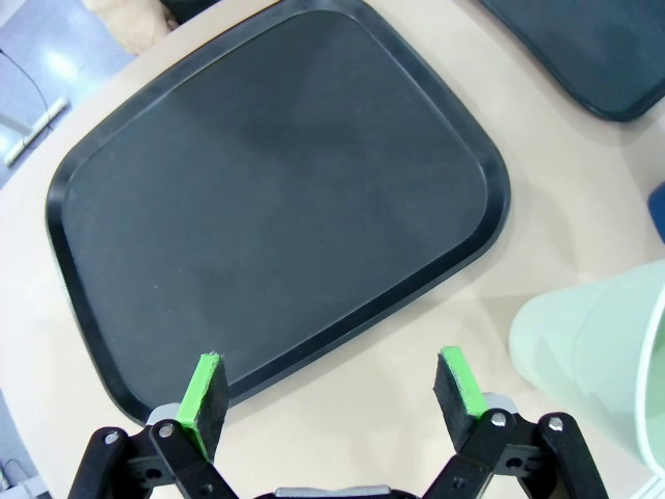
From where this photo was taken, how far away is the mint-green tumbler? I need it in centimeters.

11.4 cm

